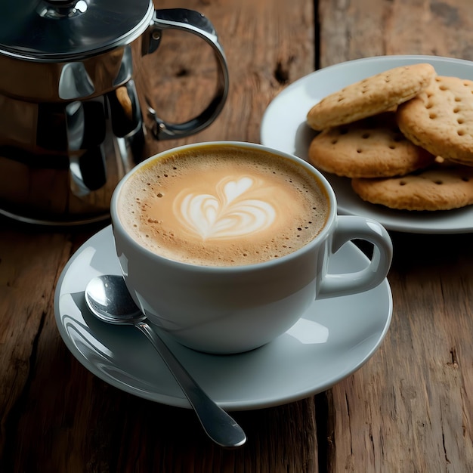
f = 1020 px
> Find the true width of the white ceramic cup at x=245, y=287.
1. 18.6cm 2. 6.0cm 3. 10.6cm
3
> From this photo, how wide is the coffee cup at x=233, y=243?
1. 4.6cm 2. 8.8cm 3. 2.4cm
2
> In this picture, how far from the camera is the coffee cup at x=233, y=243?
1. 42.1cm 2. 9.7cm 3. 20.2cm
1
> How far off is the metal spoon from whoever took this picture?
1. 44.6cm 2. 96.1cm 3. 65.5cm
1
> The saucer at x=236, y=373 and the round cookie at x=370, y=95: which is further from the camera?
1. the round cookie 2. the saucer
1
